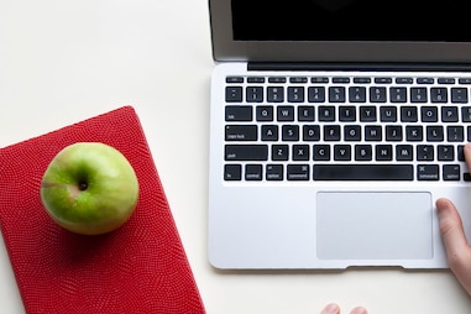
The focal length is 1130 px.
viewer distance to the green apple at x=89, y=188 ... 38.7 inches
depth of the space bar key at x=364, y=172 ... 40.8 inches
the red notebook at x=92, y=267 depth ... 40.3 inches
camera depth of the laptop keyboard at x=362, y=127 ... 41.1 inches
